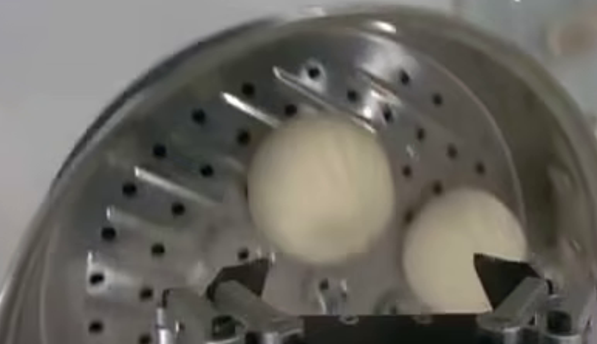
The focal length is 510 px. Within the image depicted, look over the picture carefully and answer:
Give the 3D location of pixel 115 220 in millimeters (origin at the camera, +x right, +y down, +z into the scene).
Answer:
(-87, 23, 254)

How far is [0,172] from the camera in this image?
1.227 feet

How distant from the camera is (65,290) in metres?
0.254

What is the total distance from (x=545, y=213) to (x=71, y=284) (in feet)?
0.883

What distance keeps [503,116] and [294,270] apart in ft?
0.506

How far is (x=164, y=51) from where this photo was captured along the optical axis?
38.9 cm

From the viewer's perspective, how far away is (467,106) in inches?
11.84

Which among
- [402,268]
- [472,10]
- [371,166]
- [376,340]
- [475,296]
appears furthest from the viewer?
[472,10]

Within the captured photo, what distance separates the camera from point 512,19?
464 mm

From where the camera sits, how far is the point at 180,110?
25.2 centimetres

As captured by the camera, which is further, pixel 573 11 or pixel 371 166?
pixel 573 11

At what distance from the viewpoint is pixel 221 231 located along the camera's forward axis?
0.272 m

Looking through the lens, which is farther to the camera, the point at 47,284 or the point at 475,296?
the point at 475,296

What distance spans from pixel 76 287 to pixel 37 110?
171mm

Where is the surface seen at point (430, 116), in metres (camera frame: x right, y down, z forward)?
(0.079, -0.033, 0.296)

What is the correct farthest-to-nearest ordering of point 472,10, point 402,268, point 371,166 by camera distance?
point 472,10
point 402,268
point 371,166

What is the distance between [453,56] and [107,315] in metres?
0.225

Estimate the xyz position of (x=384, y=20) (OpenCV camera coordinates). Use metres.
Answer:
(0.035, -0.062, 0.204)

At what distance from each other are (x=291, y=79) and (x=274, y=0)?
0.165 metres

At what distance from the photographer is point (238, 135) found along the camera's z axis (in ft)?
0.865

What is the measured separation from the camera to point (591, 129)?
243 millimetres

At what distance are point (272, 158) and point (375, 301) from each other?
0.118 meters

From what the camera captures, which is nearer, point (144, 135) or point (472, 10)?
point (144, 135)
